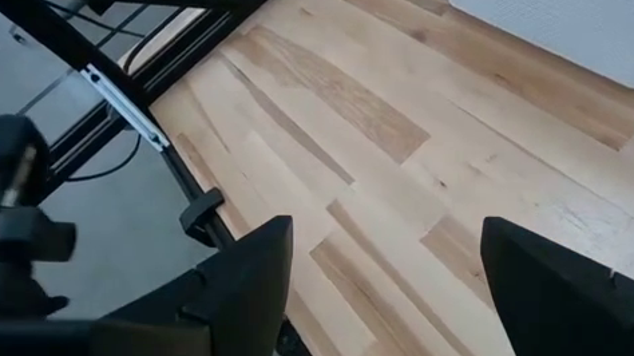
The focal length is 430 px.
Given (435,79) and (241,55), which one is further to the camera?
(241,55)

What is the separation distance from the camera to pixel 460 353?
0.347m

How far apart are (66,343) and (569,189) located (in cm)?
40.9

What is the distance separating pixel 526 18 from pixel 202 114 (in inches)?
17.35

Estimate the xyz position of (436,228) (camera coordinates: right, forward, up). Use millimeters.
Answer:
(113, 405, -47)

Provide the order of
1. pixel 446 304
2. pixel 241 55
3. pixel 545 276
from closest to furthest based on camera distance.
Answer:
1. pixel 545 276
2. pixel 446 304
3. pixel 241 55

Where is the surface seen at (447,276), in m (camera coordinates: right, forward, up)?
(0.116, 0.380, -0.087)

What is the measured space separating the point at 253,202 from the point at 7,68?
3.568m

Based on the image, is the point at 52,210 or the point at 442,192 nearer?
the point at 442,192

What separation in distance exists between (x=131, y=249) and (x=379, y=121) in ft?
5.315

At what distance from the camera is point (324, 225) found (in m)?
0.459

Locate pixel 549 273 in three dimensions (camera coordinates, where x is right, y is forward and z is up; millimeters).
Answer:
(40, 73, -17)

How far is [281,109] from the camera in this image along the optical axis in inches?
22.47

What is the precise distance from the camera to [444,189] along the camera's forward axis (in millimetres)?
418

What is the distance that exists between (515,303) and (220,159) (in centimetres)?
51.7

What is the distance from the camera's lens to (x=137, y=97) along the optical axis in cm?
68.0

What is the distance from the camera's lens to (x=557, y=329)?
0.072m

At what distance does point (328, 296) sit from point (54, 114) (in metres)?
2.724

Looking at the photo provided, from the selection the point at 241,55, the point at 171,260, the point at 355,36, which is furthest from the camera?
the point at 171,260

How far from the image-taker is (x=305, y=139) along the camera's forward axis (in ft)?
1.727

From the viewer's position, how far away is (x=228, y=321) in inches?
2.66

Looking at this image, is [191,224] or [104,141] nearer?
[191,224]

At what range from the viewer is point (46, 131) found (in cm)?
254.7
